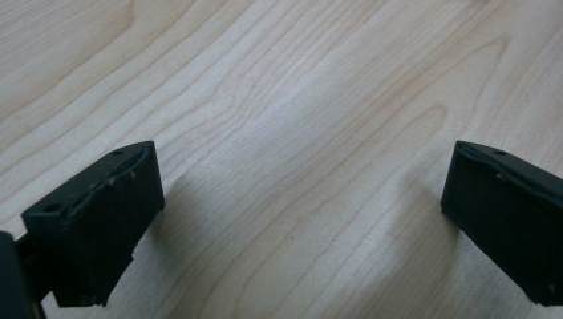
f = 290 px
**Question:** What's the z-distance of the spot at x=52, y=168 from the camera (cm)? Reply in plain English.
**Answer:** From the lens, the spot at x=52, y=168 is about 9.8 cm away.

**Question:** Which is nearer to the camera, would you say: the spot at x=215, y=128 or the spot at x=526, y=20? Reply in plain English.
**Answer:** Comparing the spot at x=215, y=128 with the spot at x=526, y=20, the nearer to the camera is the spot at x=215, y=128.

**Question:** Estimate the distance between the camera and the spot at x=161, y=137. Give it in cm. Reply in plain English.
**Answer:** The spot at x=161, y=137 is at a depth of 10.3 cm.

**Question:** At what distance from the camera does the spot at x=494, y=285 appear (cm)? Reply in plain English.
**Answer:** The spot at x=494, y=285 appears at a camera distance of 8.0 cm.

